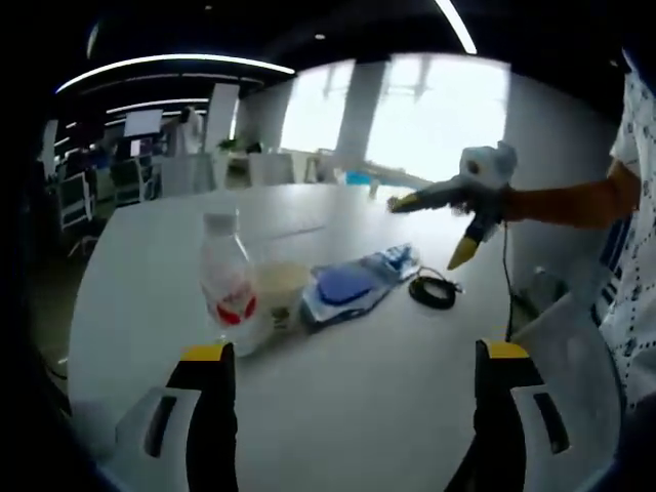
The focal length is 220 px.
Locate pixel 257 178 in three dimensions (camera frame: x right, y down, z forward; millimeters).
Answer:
(-688, -557, 1479)

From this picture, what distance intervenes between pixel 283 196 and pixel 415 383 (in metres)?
0.901

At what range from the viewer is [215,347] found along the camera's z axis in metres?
0.086

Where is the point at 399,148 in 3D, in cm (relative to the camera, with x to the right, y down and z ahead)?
(66.0, -136.1, 255.6)

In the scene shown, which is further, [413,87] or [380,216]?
[413,87]

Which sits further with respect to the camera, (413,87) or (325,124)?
(325,124)

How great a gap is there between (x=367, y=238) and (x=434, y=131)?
2318 millimetres

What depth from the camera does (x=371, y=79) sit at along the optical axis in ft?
8.070

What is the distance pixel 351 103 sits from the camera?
2.779 metres

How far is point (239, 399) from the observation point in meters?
0.177

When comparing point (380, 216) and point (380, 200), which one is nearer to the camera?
point (380, 216)

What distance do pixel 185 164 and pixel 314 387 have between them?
1.571m

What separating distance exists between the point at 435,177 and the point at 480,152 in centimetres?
240.9

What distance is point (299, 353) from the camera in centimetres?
25.9

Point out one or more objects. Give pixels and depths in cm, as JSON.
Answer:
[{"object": "bare white table", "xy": [368, 400], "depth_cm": 21.3}]

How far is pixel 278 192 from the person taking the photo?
0.983m

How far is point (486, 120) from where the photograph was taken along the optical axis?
1742 millimetres

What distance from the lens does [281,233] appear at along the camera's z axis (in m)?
0.576
